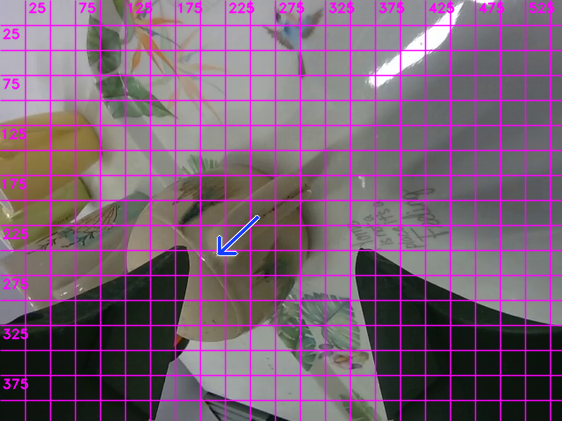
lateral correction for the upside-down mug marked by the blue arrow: Left
